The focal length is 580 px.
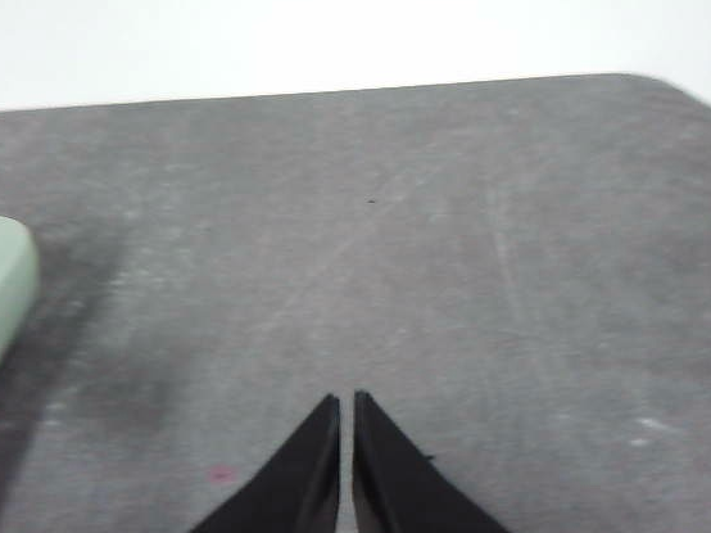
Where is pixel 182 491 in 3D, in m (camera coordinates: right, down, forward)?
(-0.072, 0.093, 0.239)

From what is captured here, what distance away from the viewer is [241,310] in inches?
13.32

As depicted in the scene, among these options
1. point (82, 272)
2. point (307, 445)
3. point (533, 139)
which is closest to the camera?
point (307, 445)

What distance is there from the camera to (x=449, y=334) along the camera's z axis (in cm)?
31.6

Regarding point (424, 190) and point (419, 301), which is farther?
point (424, 190)

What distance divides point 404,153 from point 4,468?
38.7 centimetres

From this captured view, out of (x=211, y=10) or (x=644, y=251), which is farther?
(x=211, y=10)

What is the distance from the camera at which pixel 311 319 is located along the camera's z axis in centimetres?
33.0

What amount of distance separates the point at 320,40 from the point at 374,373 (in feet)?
1.55

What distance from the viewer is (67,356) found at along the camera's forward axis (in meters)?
0.31

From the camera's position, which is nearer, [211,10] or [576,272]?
[576,272]

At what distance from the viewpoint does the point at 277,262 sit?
380 millimetres

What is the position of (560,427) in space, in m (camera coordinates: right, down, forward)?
(0.092, 0.072, 0.263)

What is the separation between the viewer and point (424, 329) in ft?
1.05

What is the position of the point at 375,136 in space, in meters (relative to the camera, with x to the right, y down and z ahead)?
(0.019, -0.125, 0.557)

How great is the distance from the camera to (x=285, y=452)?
94mm

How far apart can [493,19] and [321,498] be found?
2.183 feet

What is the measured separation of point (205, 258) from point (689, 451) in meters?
0.29

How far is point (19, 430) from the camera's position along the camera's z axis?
0.874 feet

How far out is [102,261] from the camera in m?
0.39

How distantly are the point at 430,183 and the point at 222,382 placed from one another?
25.6 centimetres

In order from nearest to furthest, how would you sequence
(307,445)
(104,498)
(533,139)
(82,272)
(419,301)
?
(307,445)
(104,498)
(419,301)
(82,272)
(533,139)

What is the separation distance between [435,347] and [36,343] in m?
0.22
